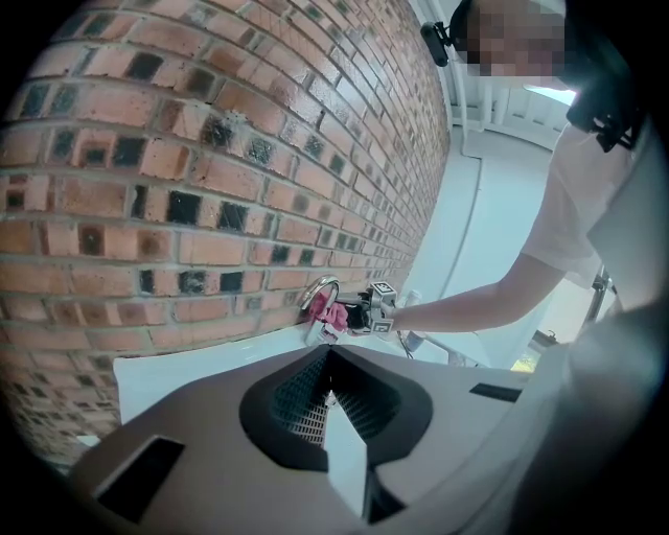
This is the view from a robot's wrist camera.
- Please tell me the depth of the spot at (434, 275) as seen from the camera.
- The depth is 141 centimeters.
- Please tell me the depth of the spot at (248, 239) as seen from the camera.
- The depth is 27 centimeters.
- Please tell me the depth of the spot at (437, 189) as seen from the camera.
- The depth is 127 centimeters.
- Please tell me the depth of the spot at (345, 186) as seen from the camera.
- The depth is 39 centimeters.
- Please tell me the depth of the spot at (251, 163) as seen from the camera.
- The depth is 21 centimeters.
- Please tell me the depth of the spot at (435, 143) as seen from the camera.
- The depth is 82 centimeters.
